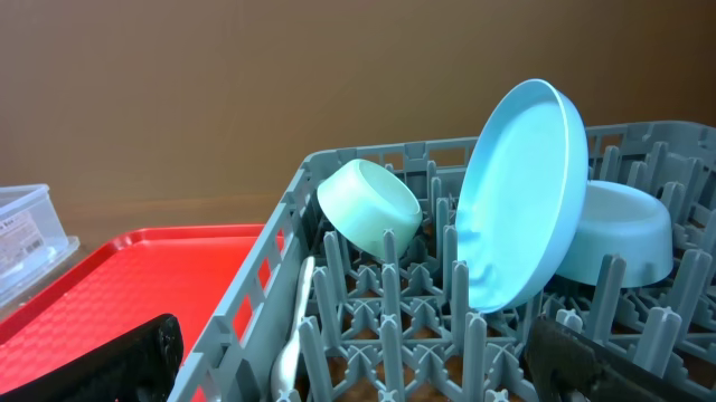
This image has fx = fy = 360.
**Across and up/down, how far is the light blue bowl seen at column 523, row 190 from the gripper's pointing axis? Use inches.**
5.4in right and 1.8in down

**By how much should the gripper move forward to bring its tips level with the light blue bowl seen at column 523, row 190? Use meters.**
0.205m

